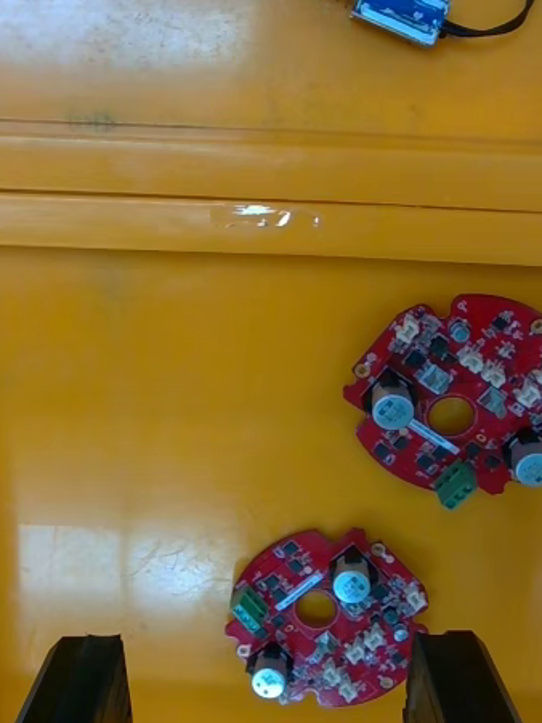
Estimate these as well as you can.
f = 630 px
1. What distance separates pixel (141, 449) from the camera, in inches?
10.9
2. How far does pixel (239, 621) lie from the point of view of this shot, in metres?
0.298
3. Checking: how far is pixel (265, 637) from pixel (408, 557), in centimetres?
7.7
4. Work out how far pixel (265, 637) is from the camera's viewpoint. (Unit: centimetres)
29.7
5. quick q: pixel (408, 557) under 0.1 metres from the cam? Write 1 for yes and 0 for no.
0
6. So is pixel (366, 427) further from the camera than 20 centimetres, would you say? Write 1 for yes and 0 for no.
1
